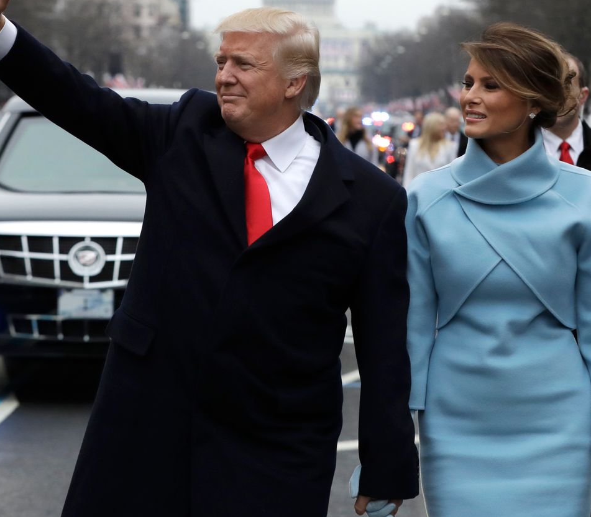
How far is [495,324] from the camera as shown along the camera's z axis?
3753 millimetres

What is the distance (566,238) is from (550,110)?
13.8 inches

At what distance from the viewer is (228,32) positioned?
365cm

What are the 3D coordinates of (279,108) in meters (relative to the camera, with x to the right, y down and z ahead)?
(-0.04, -0.36, 3.68)

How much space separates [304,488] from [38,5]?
186ft

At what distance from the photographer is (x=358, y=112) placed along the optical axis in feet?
62.0

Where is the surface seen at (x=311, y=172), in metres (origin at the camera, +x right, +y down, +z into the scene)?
(0.04, -0.21, 3.70)

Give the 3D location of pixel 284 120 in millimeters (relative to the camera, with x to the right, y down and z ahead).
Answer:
(-27, -334, 3712)

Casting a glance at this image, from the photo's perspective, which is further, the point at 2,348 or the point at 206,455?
the point at 2,348

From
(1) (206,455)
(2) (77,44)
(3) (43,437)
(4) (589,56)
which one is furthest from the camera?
(2) (77,44)

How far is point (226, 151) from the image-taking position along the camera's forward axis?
361 centimetres

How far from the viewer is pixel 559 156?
20.4 feet

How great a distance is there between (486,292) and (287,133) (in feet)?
2.06

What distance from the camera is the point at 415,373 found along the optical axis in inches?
149

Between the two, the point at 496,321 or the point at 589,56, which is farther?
the point at 589,56

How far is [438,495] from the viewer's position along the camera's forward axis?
12.4 ft

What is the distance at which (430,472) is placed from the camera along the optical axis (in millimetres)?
3791

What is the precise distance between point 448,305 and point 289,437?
1.88 feet

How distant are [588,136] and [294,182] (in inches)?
114

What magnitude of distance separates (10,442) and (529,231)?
14.8ft

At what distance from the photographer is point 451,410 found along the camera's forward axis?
3.77 m

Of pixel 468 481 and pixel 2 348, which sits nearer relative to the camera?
pixel 468 481

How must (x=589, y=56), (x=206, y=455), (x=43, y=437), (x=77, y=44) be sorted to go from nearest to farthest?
(x=206, y=455) → (x=43, y=437) → (x=589, y=56) → (x=77, y=44)
